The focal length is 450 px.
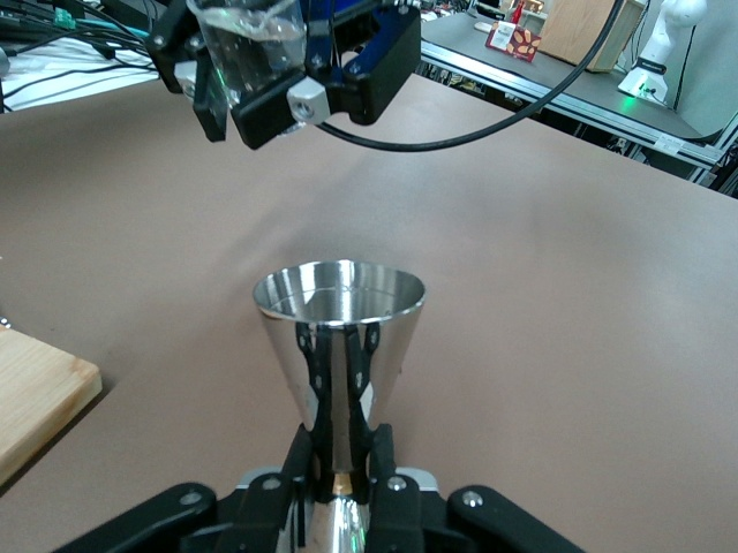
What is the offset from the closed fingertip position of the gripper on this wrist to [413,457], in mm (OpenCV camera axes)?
(34, 41, 97)

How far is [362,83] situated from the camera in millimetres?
205

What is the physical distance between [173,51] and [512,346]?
311 mm

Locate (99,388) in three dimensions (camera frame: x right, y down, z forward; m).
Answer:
(-0.144, 0.057, 0.234)

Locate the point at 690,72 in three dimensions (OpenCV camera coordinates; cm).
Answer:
(145.8, -96.4, 203.8)

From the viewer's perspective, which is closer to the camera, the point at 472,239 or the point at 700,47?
the point at 472,239

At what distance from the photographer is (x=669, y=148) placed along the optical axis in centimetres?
155.3

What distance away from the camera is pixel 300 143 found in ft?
1.89

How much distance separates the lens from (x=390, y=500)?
0.360ft

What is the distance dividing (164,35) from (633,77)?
2398 millimetres

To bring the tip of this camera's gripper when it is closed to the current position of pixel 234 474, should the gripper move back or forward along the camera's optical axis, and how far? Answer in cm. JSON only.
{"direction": "forward", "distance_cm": 6.2}

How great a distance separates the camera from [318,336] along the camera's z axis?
102 millimetres

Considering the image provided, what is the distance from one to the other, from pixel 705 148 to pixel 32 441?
1944 mm

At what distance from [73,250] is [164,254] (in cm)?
5.9

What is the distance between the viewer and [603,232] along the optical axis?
2.054 feet

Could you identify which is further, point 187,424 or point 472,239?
point 472,239

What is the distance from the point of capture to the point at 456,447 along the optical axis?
27.5 centimetres

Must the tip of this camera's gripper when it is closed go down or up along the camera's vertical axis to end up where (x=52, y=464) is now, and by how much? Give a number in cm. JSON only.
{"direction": "down", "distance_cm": 2.3}

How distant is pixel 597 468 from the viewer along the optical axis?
0.29 meters

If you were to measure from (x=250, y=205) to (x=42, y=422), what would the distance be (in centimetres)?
26.5

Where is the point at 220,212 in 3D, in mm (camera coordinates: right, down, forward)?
(-138, -62, 404)

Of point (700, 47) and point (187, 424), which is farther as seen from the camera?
point (700, 47)

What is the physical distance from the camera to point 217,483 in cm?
22.0

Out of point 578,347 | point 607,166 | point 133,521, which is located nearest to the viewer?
point 133,521

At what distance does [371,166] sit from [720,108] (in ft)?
5.82

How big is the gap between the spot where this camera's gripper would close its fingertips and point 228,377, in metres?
0.13

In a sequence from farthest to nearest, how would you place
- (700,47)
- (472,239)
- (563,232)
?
(700,47), (563,232), (472,239)
